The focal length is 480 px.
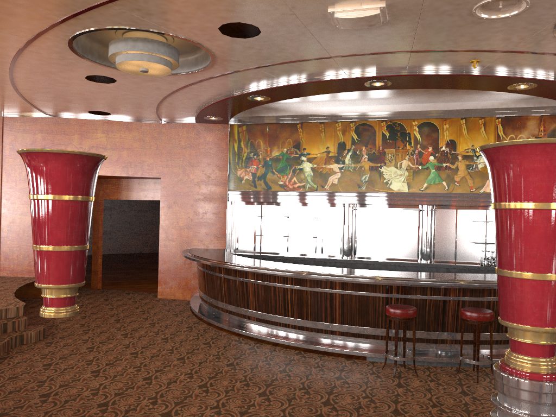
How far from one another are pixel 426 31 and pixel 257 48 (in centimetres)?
180

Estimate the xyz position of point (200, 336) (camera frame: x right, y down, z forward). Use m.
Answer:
(-1.10, 1.73, 6.83)

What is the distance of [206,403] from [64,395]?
4.50ft

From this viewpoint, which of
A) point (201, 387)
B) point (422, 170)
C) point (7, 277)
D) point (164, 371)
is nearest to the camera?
point (201, 387)

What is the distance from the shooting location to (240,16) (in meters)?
4.49

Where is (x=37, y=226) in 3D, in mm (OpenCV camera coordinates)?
(-1072, 49, 2149)

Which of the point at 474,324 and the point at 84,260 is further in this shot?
the point at 474,324

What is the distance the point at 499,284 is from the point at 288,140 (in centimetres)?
790

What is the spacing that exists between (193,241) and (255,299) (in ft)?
10.4

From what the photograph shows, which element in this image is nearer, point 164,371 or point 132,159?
point 164,371

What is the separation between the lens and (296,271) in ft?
20.3

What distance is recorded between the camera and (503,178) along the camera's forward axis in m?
1.61

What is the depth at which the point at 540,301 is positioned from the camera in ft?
5.10

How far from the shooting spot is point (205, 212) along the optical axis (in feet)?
31.6

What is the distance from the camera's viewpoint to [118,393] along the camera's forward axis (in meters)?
4.63

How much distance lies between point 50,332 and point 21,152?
18.1 ft

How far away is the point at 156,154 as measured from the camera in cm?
980

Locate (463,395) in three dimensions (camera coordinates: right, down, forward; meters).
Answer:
(1.86, 1.81, 4.84)

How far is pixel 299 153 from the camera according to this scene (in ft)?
30.5

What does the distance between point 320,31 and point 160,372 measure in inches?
157

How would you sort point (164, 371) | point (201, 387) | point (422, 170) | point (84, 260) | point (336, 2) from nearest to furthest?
point (84, 260) → point (336, 2) → point (201, 387) → point (164, 371) → point (422, 170)

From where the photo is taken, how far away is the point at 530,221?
155cm

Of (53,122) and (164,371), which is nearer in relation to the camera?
(164,371)
